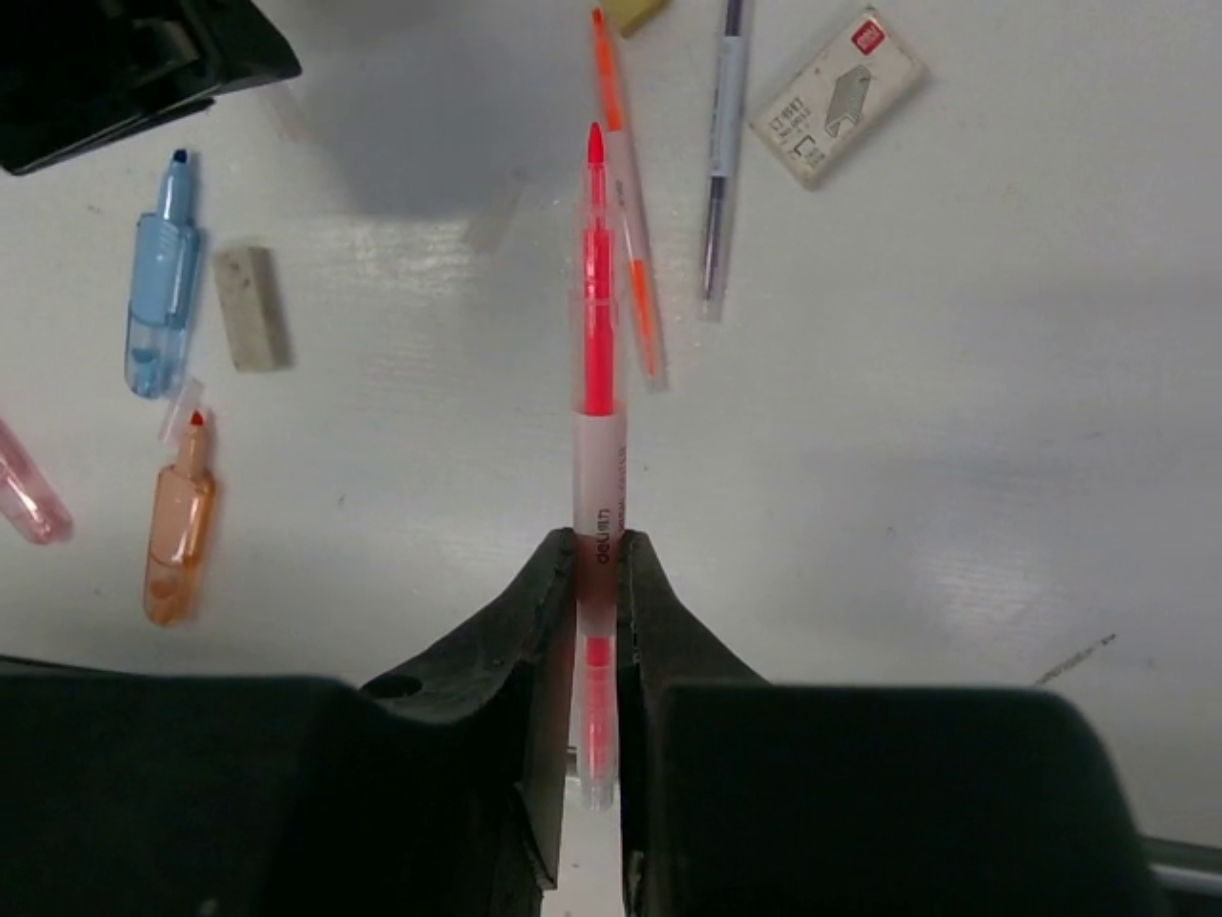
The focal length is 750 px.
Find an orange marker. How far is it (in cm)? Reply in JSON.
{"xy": [178, 526], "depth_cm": 35.8}
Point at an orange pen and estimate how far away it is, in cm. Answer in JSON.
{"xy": [631, 209], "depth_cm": 29.2}
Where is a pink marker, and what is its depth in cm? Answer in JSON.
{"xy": [25, 490], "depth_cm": 37.9}
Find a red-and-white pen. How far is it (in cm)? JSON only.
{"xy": [596, 383], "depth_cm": 12.6}
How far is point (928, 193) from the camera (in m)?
0.27
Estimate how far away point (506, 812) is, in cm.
5.4
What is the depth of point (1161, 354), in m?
0.27
